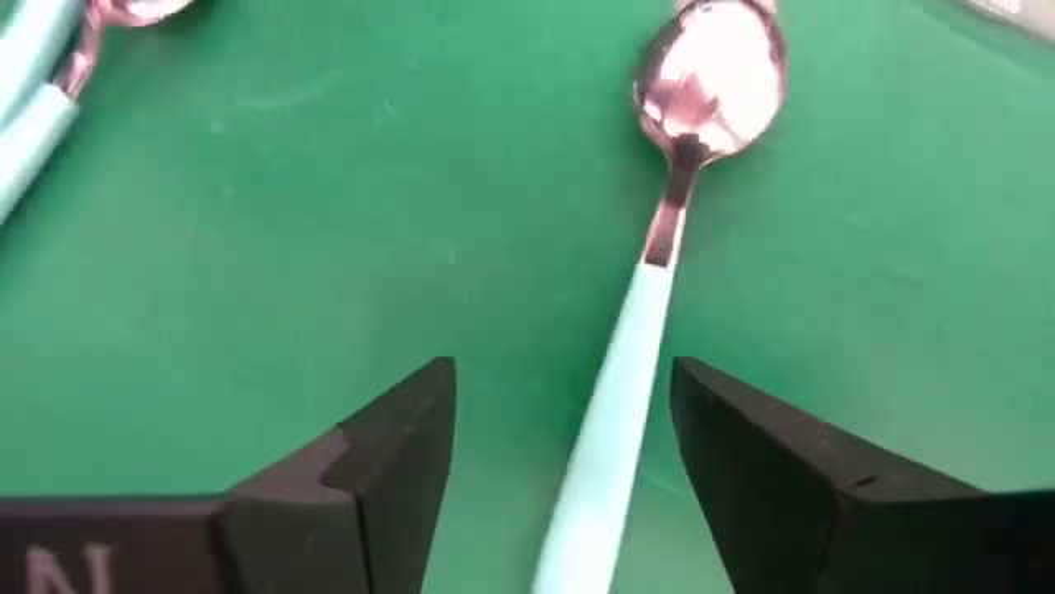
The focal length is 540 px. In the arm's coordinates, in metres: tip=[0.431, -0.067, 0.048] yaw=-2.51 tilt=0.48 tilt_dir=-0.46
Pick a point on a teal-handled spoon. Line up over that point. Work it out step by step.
Teal-handled spoon: at (661, 314)
Spot straight below the gripper: (595, 369)
Offset right in the picture ≈ 0.017 m
Offset up in the picture ≈ 0.015 m
Picture right, in the arm's axes = (cos(yaw), sin(yaw)) = (cos(-2.51), sin(-2.51)) = (-0.807, -0.590)
Picture up, in the arm's axes = (-sin(yaw), cos(yaw)) = (0.590, -0.807)
Move = offset right × picture right + offset up × picture up = 0.017 × (-0.807, -0.590) + 0.015 × (0.590, -0.807) = (-0.005, -0.022) m
New position = tip + move = (0.431, -0.067) + (-0.005, -0.022) = (0.426, -0.089) m
Length of the move = √((-0.005)² + (-0.022)²) = 0.023 m
Lined up before moving (within 0.02 m)? 0.023 ≥ 0.02, so no
